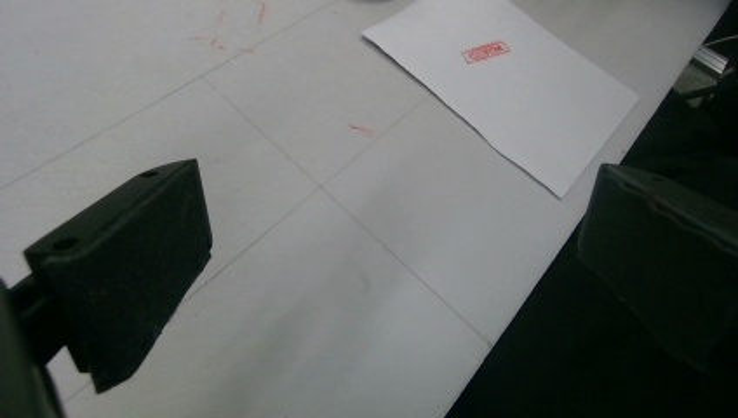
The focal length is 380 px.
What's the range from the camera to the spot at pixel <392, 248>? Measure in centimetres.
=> 17.8 centimetres
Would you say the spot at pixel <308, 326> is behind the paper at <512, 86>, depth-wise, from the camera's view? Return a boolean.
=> False
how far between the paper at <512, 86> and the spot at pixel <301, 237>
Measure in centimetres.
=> 16.2 centimetres
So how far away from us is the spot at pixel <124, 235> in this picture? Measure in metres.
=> 0.064 metres
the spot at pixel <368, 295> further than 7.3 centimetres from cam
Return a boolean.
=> True
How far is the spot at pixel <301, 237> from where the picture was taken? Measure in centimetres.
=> 17.3 centimetres
